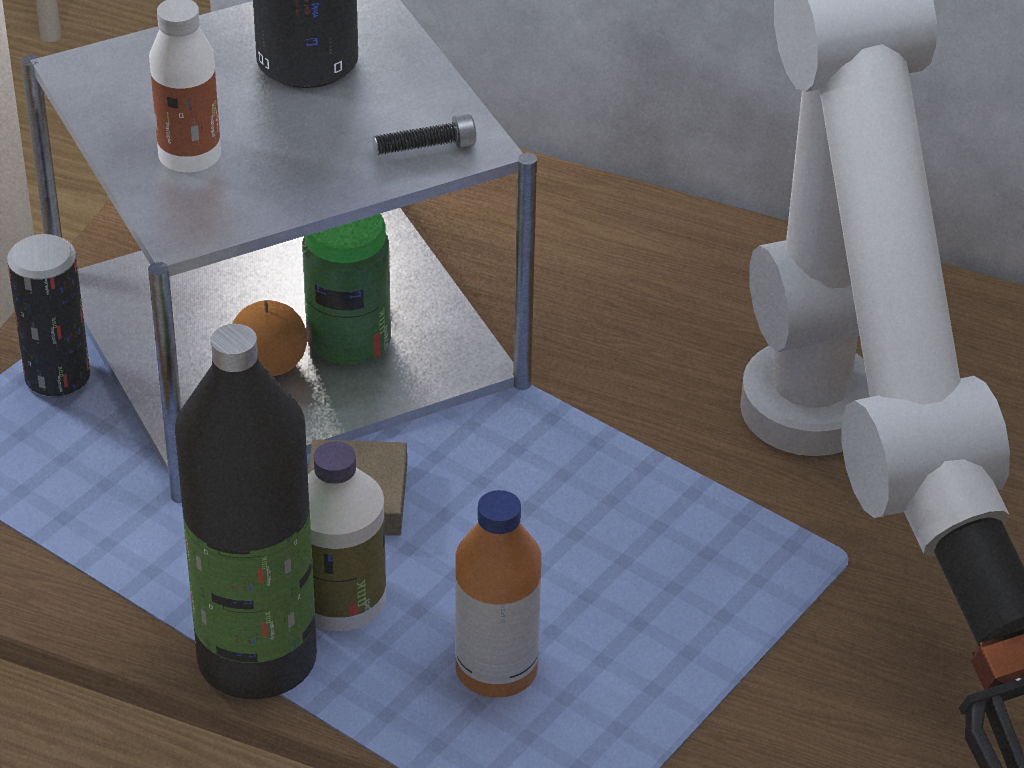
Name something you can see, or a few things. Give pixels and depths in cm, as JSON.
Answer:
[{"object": "can", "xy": [49, 315], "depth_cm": 212.7}]

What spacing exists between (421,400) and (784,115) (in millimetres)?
411

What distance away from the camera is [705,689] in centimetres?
197.6

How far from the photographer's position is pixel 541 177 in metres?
2.413

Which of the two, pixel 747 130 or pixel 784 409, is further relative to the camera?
pixel 747 130

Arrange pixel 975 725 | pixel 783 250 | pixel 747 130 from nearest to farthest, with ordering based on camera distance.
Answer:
pixel 975 725, pixel 783 250, pixel 747 130

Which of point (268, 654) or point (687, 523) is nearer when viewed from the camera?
point (268, 654)

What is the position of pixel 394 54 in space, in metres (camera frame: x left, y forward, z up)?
(0.093, 2.148, 0.261)

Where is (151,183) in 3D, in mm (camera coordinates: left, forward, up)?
(269, 2025, 150)

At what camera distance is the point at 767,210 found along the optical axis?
7.828 feet

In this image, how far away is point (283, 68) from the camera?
209.8 centimetres

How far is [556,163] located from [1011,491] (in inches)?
21.24

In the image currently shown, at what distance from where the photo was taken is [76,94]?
2.104 m

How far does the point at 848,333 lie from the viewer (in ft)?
6.863

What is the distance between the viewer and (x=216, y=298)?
7.440 ft

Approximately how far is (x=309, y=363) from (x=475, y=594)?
379 mm

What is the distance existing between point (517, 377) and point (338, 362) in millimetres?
146

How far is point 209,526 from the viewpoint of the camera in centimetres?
184.8
